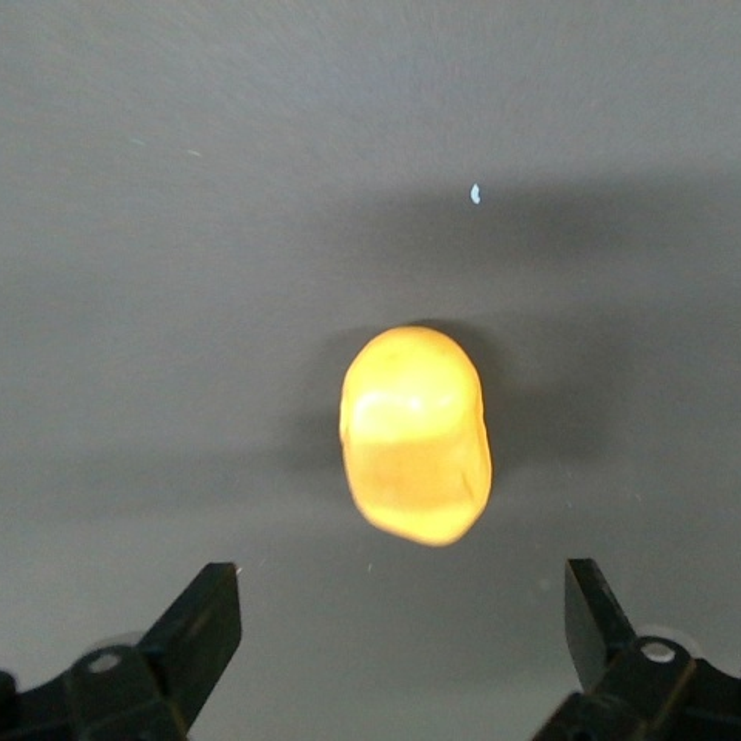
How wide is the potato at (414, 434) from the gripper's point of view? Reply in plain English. Around 53 millimeters across.
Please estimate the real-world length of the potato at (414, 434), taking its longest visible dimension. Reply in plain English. Around 82 millimeters long.
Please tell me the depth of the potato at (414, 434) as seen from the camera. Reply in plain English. Close to 204 millimeters.
